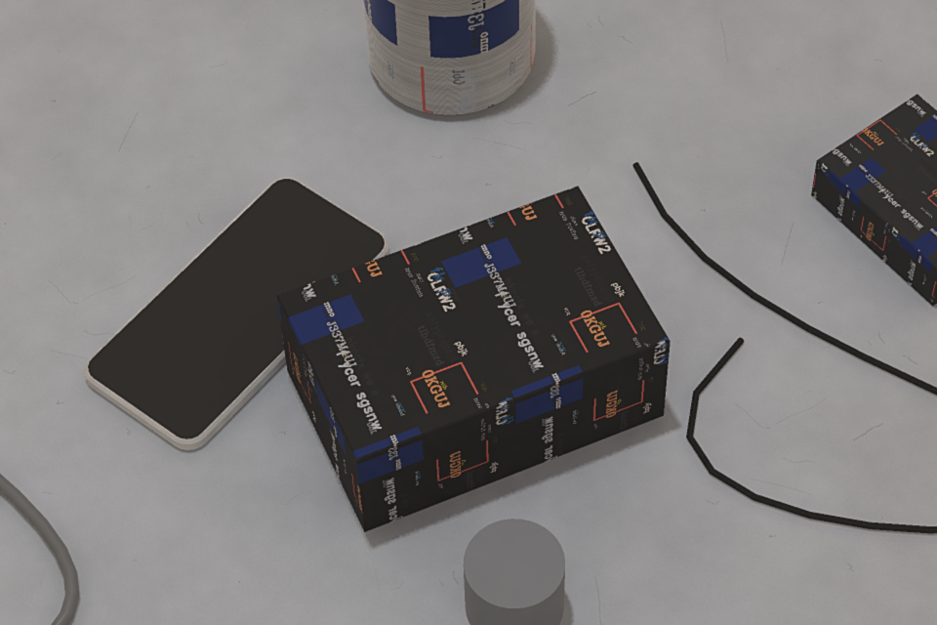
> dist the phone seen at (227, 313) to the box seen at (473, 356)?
148 millimeters
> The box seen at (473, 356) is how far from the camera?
1098 millimeters
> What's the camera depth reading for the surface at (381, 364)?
1097 millimeters
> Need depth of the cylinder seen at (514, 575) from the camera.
1063 millimeters
